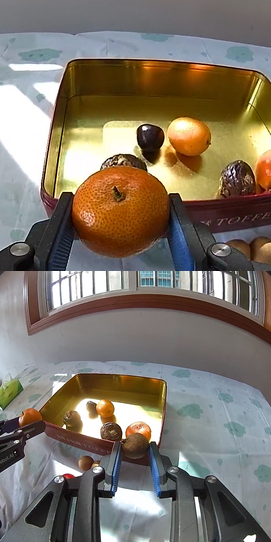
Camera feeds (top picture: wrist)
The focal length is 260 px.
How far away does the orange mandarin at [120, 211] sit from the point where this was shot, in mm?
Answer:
~94 mm
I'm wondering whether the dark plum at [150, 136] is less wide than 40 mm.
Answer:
yes
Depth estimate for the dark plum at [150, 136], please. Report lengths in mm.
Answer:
~236 mm
